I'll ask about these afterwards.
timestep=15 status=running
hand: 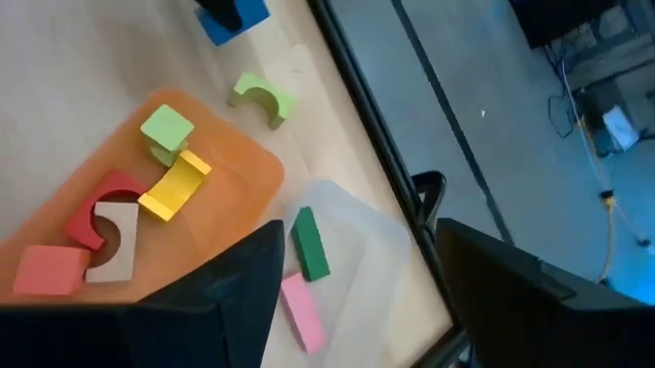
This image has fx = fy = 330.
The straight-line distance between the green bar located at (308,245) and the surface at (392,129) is 140.3 centimeters.
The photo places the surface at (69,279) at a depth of 21.8 centimeters.
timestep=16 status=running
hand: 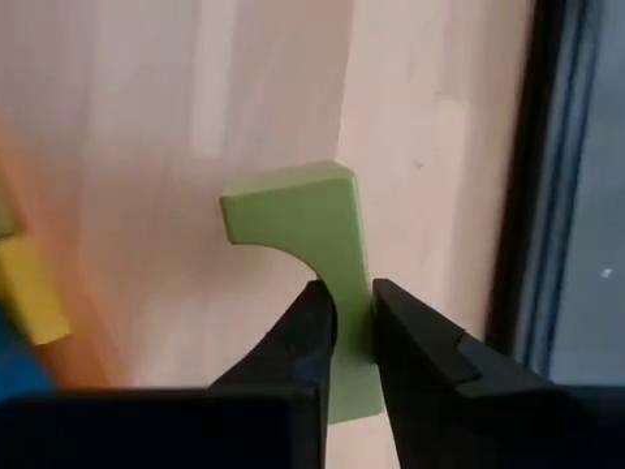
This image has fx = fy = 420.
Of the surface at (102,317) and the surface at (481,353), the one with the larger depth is the surface at (102,317).
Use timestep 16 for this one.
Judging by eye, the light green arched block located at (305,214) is 9.1 centimeters from the camera.
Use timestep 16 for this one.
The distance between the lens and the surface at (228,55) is 15.8 centimeters.
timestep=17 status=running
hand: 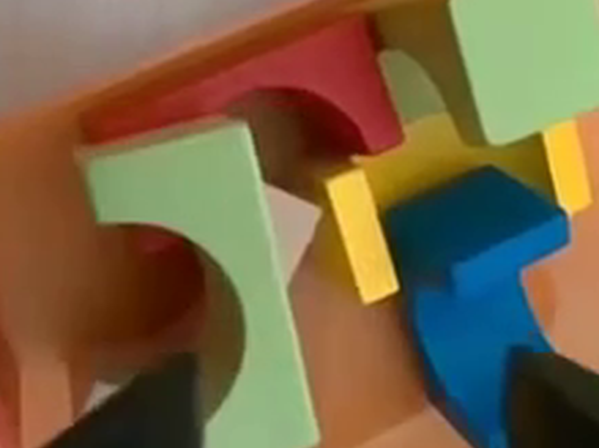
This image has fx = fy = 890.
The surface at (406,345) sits 23.5 centimeters from the camera.
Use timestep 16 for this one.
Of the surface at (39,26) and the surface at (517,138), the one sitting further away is the surface at (517,138).
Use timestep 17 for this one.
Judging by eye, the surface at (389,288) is 19.7 centimeters from the camera.
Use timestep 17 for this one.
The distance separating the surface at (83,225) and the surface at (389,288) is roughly 7.2 centimeters.
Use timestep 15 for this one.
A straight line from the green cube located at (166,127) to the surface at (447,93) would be 189.9 centimeters long.
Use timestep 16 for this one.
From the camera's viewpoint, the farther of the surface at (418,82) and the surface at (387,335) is the surface at (418,82).
